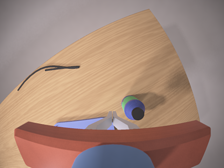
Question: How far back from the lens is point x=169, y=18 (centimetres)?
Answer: Estimated at 102.7 cm.

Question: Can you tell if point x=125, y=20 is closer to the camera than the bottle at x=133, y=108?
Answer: no

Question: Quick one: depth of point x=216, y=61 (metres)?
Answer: 1.058 m.

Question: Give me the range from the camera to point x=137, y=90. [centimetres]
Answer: 37.0 cm, roughly.

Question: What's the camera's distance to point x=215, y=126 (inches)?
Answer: That's 43.4 in.

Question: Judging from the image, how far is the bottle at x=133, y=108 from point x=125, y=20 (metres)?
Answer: Looks like 0.315 m.

